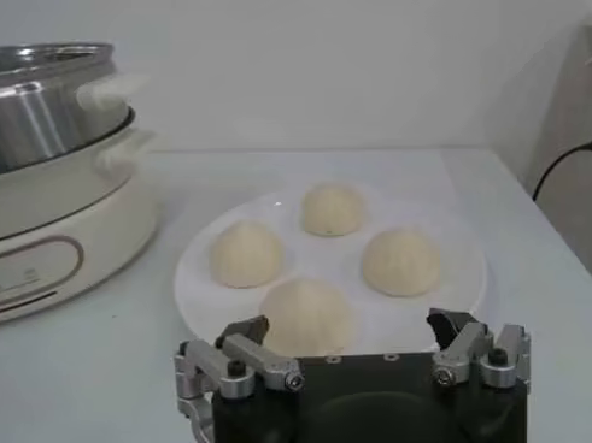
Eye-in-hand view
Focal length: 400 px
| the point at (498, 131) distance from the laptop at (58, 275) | Laptop not visible |
